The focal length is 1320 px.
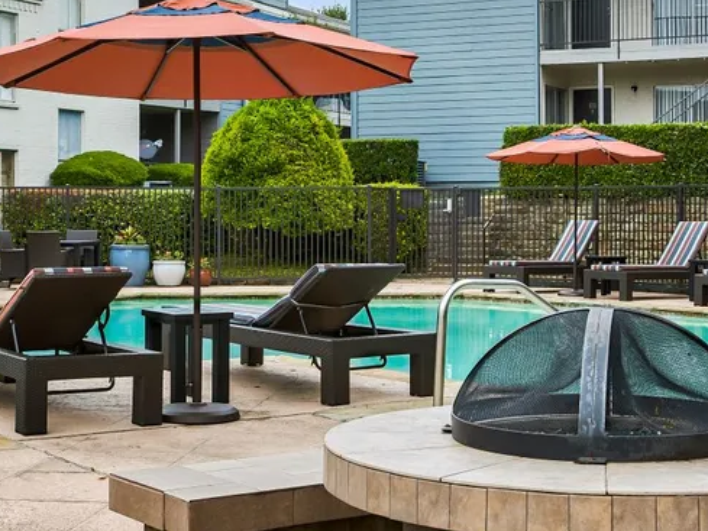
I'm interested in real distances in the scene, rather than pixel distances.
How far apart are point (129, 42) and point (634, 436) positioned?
5.84 metres

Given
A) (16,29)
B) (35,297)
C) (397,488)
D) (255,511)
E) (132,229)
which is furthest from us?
(16,29)

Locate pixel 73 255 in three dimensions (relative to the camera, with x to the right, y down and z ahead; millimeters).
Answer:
(-4333, -159, 20348)

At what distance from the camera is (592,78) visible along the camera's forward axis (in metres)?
28.8

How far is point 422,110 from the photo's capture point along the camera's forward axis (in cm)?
2919

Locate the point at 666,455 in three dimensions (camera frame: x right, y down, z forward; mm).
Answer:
(693, 419, 2953)

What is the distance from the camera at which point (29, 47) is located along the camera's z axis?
24.4 feet

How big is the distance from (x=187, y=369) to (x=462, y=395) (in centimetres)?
516

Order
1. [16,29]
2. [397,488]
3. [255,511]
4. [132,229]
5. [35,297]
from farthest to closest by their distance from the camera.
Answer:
1. [16,29]
2. [132,229]
3. [35,297]
4. [255,511]
5. [397,488]

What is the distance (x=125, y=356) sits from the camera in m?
7.40

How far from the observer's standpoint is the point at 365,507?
3.02 metres

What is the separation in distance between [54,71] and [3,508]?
12.4 ft

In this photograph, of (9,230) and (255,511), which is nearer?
(255,511)

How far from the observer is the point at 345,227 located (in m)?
22.3

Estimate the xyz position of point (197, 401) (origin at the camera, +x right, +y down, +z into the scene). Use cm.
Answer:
(-93, 81, 790)

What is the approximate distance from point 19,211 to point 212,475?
19.9m

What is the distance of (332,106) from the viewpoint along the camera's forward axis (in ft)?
142

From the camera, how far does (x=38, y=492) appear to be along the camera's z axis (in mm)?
5570

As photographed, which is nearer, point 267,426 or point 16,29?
point 267,426

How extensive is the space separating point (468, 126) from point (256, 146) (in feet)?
24.6

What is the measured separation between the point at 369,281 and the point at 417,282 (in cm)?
1302

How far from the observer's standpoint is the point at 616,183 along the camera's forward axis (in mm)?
24177

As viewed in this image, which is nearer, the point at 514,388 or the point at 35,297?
the point at 514,388
